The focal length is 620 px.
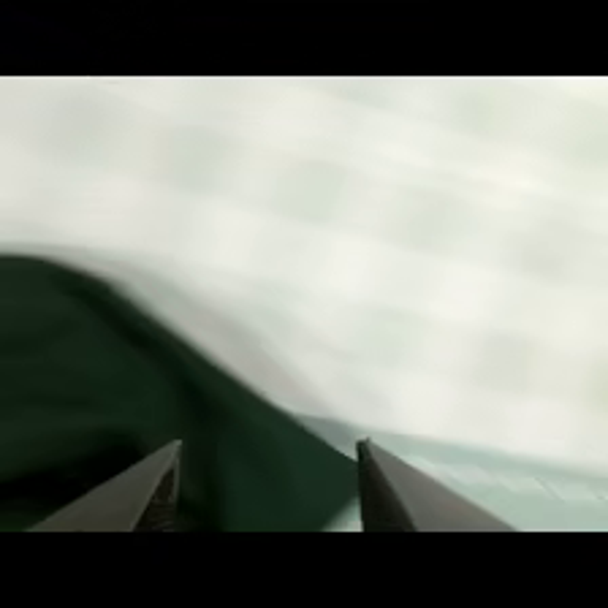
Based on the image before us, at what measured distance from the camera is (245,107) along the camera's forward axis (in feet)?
1.276

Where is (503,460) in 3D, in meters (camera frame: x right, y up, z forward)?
(0.152, -0.078, 0.396)

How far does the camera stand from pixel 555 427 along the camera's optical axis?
39.4 centimetres

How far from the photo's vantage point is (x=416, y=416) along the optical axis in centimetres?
39.4

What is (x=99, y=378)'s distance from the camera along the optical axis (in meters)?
0.365

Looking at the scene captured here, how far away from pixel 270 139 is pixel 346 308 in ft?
0.378

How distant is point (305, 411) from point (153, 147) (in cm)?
19.0

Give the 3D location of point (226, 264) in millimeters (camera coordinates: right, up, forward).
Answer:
(-23, 46, 389)

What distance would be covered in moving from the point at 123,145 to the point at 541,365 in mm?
295

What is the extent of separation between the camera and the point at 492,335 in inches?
15.34

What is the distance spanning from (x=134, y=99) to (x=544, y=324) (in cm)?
29.0

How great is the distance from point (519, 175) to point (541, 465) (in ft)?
0.604

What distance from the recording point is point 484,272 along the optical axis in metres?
0.391

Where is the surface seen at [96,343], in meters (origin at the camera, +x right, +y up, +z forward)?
(-0.099, -0.003, 0.367)

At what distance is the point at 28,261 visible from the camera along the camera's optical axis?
0.377 meters

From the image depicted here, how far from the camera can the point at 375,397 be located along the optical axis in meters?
0.393

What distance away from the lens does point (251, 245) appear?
388 mm

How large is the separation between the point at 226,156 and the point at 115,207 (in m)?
0.076
